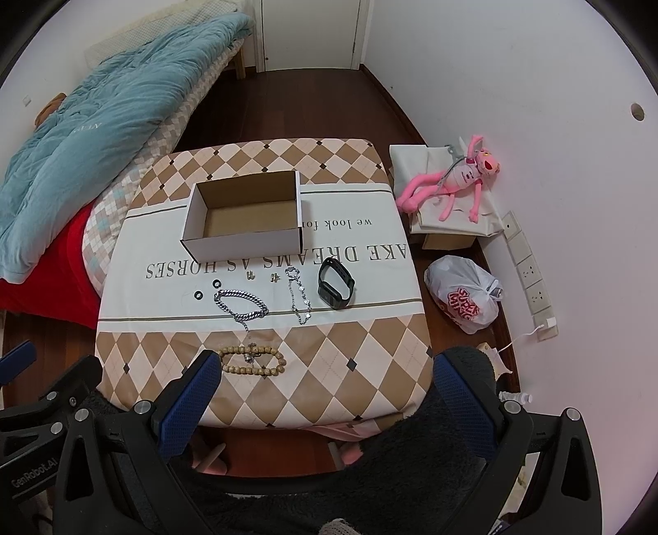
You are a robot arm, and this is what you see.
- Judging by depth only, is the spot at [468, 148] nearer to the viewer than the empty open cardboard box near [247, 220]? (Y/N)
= N
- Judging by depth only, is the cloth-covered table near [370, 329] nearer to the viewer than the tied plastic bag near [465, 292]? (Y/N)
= Y
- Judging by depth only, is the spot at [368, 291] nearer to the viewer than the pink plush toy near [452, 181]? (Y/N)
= Y
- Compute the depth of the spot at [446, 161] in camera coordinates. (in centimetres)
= 87.5
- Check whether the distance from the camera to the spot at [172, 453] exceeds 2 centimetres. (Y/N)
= Y
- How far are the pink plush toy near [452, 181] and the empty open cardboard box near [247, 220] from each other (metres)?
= 0.748
